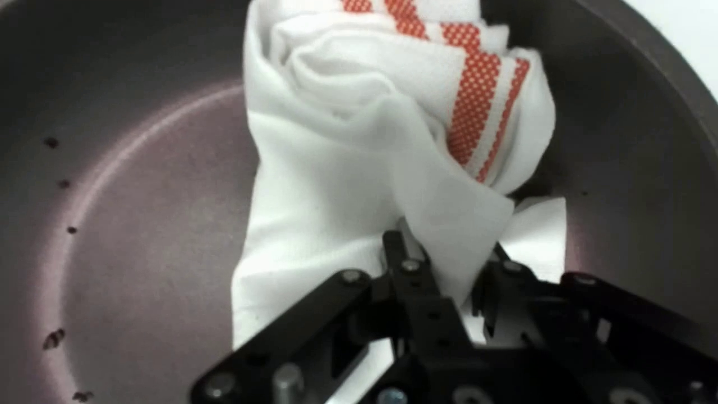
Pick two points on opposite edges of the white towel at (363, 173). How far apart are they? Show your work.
Real span ≈ 10.3 cm
Opposite edges: (257, 173), (531, 173)
Span in the image = 531 − 257 = 274 px
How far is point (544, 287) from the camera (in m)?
0.122
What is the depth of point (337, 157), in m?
0.147
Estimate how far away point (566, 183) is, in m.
0.183
